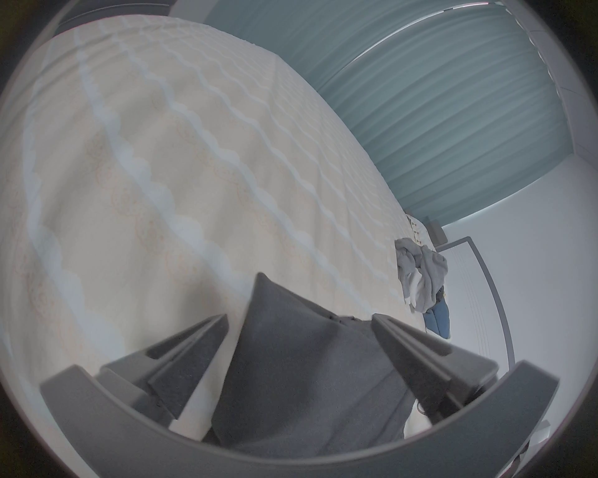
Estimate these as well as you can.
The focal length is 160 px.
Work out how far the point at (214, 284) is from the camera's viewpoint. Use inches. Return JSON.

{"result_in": 3.6}

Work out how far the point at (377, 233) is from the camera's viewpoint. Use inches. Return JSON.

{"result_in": 13.5}

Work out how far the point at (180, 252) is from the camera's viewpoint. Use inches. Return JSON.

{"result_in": 3.3}

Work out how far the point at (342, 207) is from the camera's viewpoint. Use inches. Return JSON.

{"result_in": 10.4}

